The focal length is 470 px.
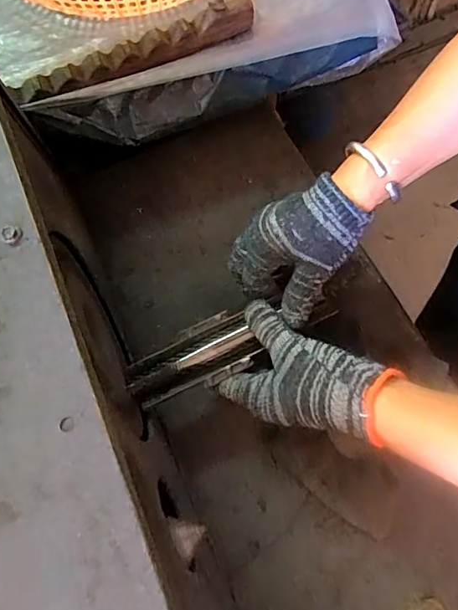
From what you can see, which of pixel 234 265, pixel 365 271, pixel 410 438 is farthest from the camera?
pixel 365 271

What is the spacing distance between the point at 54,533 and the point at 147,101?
365mm

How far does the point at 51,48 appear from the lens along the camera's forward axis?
16.78 inches

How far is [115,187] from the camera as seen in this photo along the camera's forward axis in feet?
1.748

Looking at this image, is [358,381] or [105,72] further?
[105,72]

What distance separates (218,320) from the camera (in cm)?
41.3

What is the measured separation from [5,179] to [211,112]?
0.825 feet

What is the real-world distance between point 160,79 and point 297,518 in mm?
416

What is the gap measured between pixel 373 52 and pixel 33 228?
417 mm

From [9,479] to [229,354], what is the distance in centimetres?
20.2

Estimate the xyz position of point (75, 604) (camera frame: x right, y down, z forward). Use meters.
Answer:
(-0.068, 0.128, 0.231)

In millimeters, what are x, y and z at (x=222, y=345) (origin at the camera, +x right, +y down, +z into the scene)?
(-7, 29, 403)

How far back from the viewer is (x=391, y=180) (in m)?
0.357

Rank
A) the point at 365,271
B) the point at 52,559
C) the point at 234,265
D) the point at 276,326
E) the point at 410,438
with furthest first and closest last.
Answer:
the point at 365,271, the point at 234,265, the point at 276,326, the point at 410,438, the point at 52,559

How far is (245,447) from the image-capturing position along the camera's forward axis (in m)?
0.453

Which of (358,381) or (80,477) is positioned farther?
(358,381)

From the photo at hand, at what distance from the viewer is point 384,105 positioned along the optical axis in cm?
152.6

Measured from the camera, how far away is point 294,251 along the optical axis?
1.226ft

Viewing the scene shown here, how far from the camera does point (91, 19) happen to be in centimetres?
43.2

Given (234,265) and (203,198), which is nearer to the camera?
(234,265)

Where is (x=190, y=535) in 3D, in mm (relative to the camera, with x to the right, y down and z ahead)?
(-26, 144, 333)

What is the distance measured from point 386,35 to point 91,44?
12.27 inches

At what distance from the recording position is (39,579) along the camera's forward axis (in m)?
0.231
